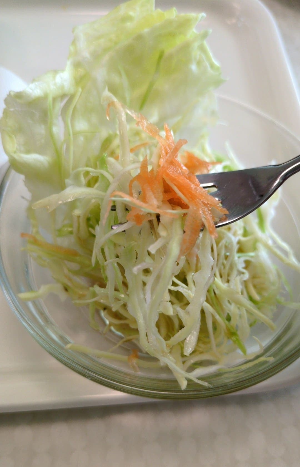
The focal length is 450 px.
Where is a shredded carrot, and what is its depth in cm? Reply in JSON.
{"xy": [172, 187], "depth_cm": 17.1}
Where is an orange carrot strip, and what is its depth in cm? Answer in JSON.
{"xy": [50, 245], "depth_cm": 20.5}
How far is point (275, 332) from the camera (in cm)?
21.1
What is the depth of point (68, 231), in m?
0.213
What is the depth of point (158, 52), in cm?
20.9
